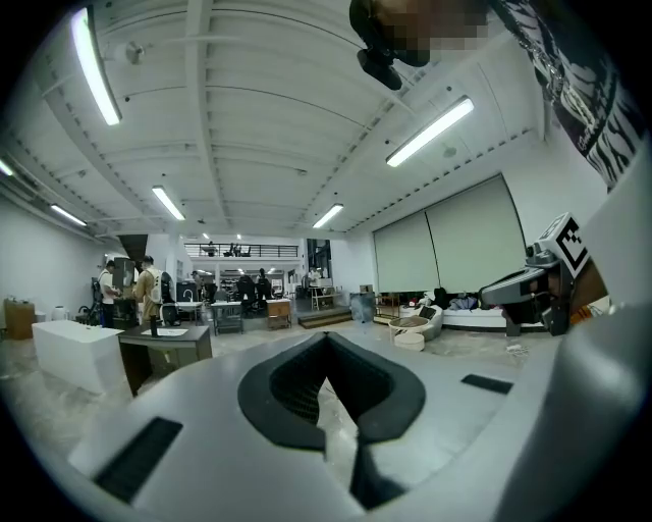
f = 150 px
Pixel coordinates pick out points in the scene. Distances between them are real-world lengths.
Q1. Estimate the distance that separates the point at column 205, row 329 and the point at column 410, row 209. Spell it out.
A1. Four hundred seventeen centimetres.

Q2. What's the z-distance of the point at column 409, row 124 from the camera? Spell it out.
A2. One hundred thirty-eight centimetres.

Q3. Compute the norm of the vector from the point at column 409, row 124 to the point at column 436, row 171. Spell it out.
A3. One hundred thirty-four centimetres.

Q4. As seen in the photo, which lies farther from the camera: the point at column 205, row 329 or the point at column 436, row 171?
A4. The point at column 436, row 171.

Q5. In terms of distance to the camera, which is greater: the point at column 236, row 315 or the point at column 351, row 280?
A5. The point at column 351, row 280.

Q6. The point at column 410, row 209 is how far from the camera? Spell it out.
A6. Three hundred twenty-one centimetres.

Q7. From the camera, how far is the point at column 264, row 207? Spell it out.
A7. Three hundred twenty-five centimetres.

